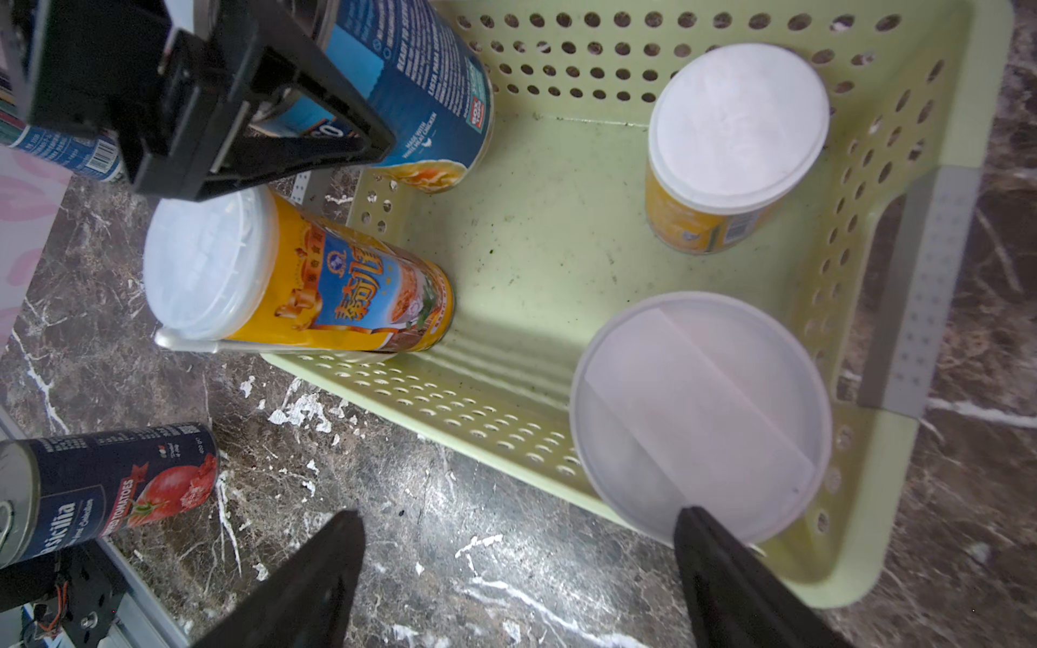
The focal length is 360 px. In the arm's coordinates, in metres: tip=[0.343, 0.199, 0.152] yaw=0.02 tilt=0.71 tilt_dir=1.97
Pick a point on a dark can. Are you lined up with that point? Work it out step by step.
Dark can: at (88, 484)
Spot straight below the gripper: (558, 484)
Error right in the picture ≈ -0.326 m
Error up in the picture ≈ -0.024 m
Picture right, in the arm's axes = (cos(yaw), sin(yaw)) = (cos(0.02), sin(0.02)) = (1.000, 0.020)
Picture up, in the arm's axes = (-sin(yaw), cos(yaw)) = (-0.020, 1.000)
Move = error right × picture right + error up × picture up = -0.326 × (1.000, 0.020) + (-0.024) × (-0.020, 1.000) = (-0.326, -0.031) m
Goal = tip + move = (0.343, 0.199) + (-0.326, -0.031) = (0.017, 0.168) m
Distance to move = √((-0.326)² + (-0.031)²) = 0.327 m
Lined up (within 0.02 m)? 0.327 ≥ 0.02, so no
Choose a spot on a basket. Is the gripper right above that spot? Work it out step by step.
Basket: at (538, 237)
Spot straight below the gripper: (558, 484)
Error right in the picture ≈ -0.026 m
Error up in the picture ≈ 0.134 m
Picture right, in the arm's axes = (cos(yaw), sin(yaw)) = (cos(0.02), sin(0.02)) = (1.000, 0.020)
Picture up, in the arm's axes = (-sin(yaw), cos(yaw)) = (-0.020, 1.000)
Move = error right × picture right + error up × picture up = -0.026 × (1.000, 0.020) + 0.134 × (-0.020, 1.000) = (-0.029, 0.133) m
Goal = tip + move = (0.343, 0.199) + (-0.029, 0.133) = (0.314, 0.332) m
Distance to move = √((-0.029)² + 0.133²) = 0.136 m
Lined up (within 0.02 m)? 0.136 ≥ 0.02, so no
